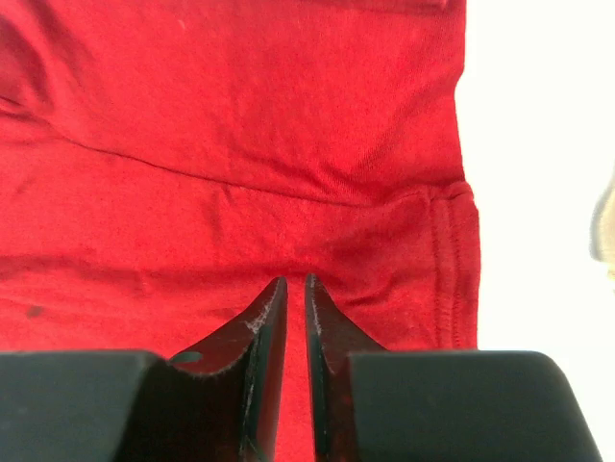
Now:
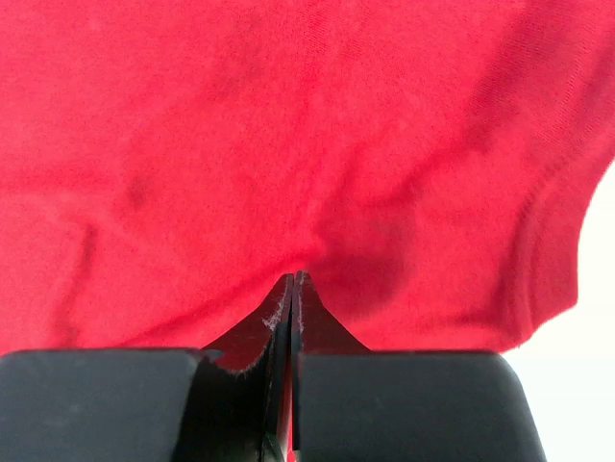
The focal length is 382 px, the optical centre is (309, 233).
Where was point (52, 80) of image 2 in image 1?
out of view
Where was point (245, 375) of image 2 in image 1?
on the gripper
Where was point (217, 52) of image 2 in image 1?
out of view
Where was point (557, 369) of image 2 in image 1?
out of view
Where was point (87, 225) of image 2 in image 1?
out of view
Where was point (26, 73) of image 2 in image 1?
out of view
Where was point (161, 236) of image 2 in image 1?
out of view
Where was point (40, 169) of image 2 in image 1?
out of view
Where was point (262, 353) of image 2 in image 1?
on the gripper
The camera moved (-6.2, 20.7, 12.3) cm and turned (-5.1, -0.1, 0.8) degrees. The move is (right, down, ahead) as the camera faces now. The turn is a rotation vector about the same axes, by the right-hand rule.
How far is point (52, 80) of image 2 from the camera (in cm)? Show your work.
In image 1: out of view, so can't triangulate
Depth ≈ 15.7 cm
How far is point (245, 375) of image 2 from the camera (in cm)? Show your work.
In image 1: it moves with the camera, so can't triangulate
Depth ≈ 4.1 cm
